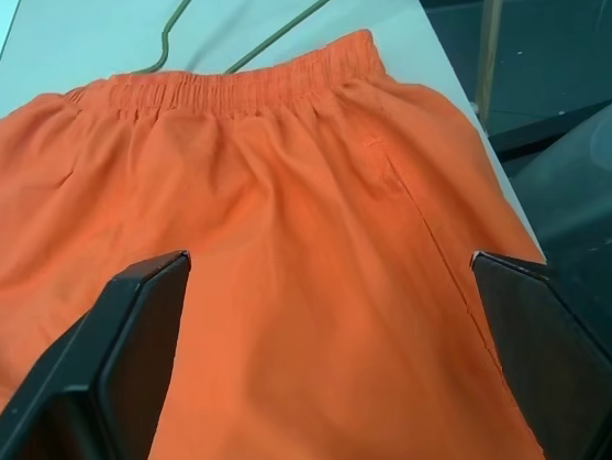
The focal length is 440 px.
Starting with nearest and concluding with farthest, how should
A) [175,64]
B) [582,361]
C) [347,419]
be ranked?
1. [582,361]
2. [347,419]
3. [175,64]

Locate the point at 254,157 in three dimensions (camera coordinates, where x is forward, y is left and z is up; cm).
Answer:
(24.3, 2.9, 4.0)

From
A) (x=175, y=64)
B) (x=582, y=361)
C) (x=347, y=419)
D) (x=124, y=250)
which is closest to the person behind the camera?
(x=582, y=361)

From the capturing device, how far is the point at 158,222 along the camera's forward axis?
9.55 inches

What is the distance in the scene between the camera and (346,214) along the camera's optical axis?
0.685ft

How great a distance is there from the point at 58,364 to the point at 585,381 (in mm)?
79

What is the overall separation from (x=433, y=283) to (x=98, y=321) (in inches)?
5.85

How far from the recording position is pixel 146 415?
0.07m

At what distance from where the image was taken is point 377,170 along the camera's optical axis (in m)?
0.22

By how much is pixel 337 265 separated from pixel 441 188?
0.192 ft

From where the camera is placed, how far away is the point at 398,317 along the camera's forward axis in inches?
7.22

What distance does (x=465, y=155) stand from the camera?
0.20 meters

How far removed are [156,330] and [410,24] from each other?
0.932 feet

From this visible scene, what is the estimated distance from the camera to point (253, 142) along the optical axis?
0.25 meters

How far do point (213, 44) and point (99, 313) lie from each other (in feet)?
1.06

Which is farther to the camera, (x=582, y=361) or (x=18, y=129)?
(x=18, y=129)

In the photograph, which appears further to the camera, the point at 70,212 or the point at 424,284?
the point at 70,212

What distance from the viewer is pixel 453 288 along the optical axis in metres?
0.18

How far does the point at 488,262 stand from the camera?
10.0cm

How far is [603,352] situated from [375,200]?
153mm

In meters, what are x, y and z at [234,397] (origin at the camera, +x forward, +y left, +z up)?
(0.183, 0.030, -0.071)

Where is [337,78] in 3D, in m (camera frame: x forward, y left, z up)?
(0.251, -0.018, 0.086)

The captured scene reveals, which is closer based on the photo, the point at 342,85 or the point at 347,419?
the point at 347,419
